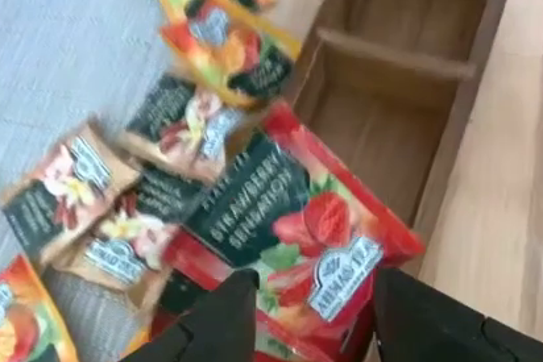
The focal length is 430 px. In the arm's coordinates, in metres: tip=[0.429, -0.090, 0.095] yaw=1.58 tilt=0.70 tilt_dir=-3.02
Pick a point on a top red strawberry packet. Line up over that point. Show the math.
Top red strawberry packet: at (289, 220)
Where the gripper would land: (311, 296)
Gap right in the image: about -0.007 m
Gap up in the image: about 0.023 m
Image right, in the arm's axes = (cos(yaw), sin(yaw)) = (cos(1.58), sin(1.58)) = (-0.009, 1.000)
Image up, in the arm's axes = (-sin(yaw), cos(yaw)) = (-1.000, -0.009)
Move = gap right * image right + gap up * image up = -0.007 * (-0.009, 1.000) + 0.023 * (-1.000, -0.009) = (-0.023, -0.007) m
Goal = tip + move = (0.429, -0.090) + (-0.023, -0.007) = (0.406, -0.097) m
Distance to move = sqrt((-0.023)^2 + (-0.007)^2) = 0.024 m
Lined up before the move (within 0.02 m)? 0.024 >= 0.02, so no
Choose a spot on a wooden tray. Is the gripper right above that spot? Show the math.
Wooden tray: at (382, 33)
Where the gripper would land: (311, 296)
Gap right in the image: about 0.044 m
Gap up in the image: about 0.153 m
Image right, in the arm's axes = (cos(yaw), sin(yaw)) = (cos(1.58), sin(1.58)) = (-0.009, 1.000)
Image up, in the arm's axes = (-sin(yaw), cos(yaw)) = (-1.000, -0.009)
Move = gap right * image right + gap up * image up = 0.044 * (-0.009, 1.000) + 0.153 * (-1.000, -0.009) = (-0.153, 0.043) m
Goal = tip + move = (0.429, -0.090) + (-0.153, 0.043) = (0.276, -0.047) m
Distance to move = sqrt((-0.153)^2 + 0.043^2) = 0.159 m
Lined up (within 0.02 m)? 0.159 >= 0.02, so no
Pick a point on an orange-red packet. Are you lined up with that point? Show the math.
Orange-red packet: at (1, 323)
Where the gripper would land: (311, 296)
Gap right in the image: about -0.157 m
Gap up in the image: about -0.004 m
Image right, in the arm's axes = (cos(yaw), sin(yaw)) = (cos(1.58), sin(1.58)) = (-0.009, 1.000)
Image up, in the arm's axes = (-sin(yaw), cos(yaw)) = (-1.000, -0.009)
Move = gap right * image right + gap up * image up = -0.157 * (-0.009, 1.000) + (-0.004) * (-1.000, -0.009) = (0.005, -0.157) m
Goal = tip + move = (0.429, -0.090) + (0.005, -0.157) = (0.434, -0.247) m
Distance to move = sqrt(0.005^2 + (-0.157)^2) = 0.157 m
Lined up (within 0.02 m)? 0.157 >= 0.02, so no
